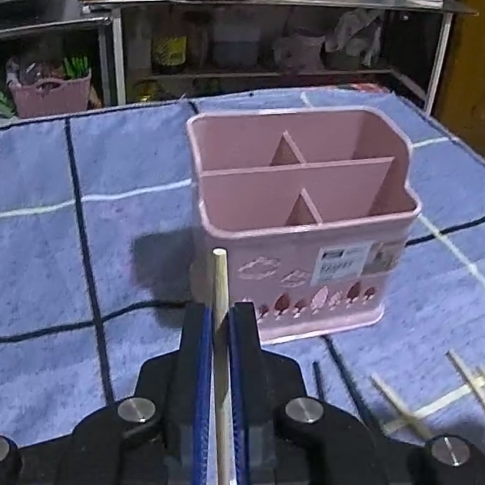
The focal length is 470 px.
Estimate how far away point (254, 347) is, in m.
0.10
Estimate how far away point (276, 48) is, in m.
1.58
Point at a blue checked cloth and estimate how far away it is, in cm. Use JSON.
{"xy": [25, 258], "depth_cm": 39.2}
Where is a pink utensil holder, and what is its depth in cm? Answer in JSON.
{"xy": [311, 206], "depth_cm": 30.8}
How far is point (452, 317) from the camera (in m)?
0.35
